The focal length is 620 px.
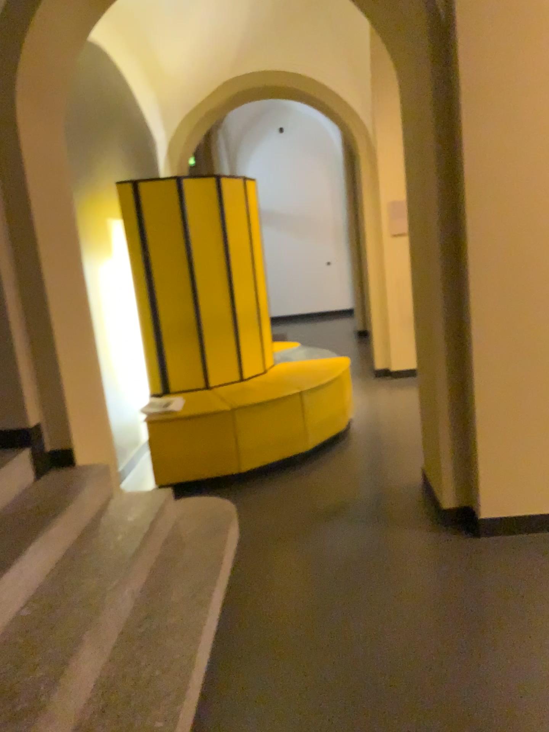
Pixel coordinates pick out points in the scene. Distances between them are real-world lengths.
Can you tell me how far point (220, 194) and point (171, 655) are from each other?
10.2ft

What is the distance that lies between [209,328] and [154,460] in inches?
41.4

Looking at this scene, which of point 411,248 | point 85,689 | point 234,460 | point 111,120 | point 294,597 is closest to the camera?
point 85,689

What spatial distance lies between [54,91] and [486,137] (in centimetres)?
209

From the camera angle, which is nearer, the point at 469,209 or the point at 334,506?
the point at 469,209

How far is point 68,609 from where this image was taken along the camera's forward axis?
207cm

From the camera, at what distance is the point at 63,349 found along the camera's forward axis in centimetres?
306

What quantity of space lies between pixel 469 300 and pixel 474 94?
2.78 ft

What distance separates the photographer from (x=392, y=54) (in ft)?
8.86

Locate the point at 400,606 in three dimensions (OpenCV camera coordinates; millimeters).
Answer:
(496, 969, 2402)

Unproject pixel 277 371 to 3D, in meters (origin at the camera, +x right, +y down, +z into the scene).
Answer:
(0.03, 0.10, 4.38)

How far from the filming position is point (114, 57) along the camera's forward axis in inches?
172

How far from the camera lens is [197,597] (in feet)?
7.73

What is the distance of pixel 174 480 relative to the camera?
146 inches

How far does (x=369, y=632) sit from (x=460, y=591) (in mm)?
444

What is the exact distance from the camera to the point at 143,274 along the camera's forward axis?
409 centimetres

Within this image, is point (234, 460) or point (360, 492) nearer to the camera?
point (360, 492)

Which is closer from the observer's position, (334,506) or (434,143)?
(434,143)

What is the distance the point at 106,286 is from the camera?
4219 millimetres

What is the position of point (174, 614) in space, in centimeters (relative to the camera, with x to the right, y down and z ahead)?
(-36, 94, 225)

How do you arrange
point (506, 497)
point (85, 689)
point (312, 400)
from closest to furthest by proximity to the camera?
1. point (85, 689)
2. point (506, 497)
3. point (312, 400)

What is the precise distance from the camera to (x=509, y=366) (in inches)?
105

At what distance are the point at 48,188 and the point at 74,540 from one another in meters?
1.71
